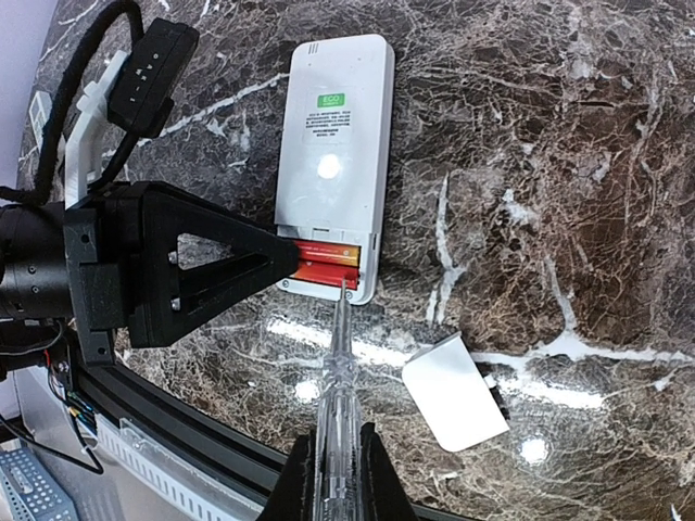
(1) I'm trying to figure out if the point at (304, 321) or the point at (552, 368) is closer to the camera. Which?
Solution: the point at (552, 368)
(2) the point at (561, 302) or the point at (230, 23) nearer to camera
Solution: the point at (561, 302)
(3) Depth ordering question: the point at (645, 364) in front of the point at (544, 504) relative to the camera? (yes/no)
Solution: yes
